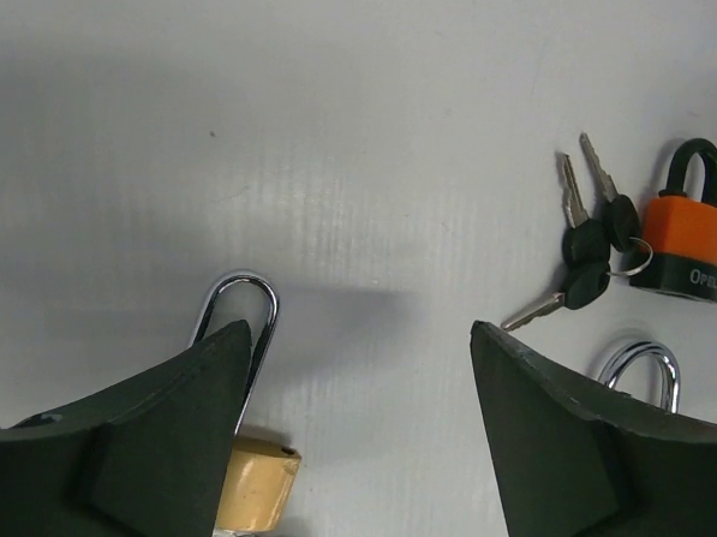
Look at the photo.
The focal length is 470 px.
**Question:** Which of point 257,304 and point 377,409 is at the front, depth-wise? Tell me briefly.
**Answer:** point 257,304

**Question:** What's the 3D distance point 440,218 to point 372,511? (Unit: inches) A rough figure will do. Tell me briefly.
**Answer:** Close to 5 inches.

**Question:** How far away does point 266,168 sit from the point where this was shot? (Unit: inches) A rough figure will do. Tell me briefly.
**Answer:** Roughly 6 inches.

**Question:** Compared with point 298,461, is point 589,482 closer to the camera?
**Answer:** yes

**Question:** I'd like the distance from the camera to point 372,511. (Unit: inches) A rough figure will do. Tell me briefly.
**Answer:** Roughly 7 inches from the viewpoint.

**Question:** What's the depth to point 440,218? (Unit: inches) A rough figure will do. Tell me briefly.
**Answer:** About 7 inches from the camera.

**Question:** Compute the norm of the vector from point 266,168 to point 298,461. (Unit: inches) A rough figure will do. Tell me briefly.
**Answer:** Roughly 4 inches.

